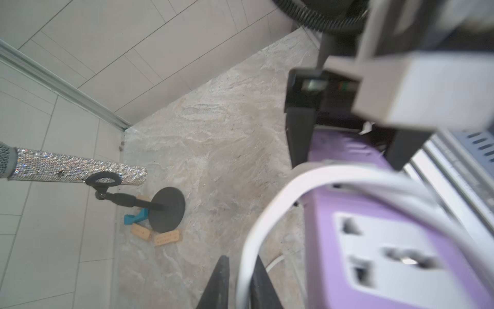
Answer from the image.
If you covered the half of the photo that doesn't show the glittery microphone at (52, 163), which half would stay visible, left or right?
left
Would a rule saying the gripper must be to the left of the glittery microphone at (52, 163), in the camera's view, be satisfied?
no
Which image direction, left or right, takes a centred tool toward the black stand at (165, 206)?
left
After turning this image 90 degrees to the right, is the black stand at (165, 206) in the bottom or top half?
top
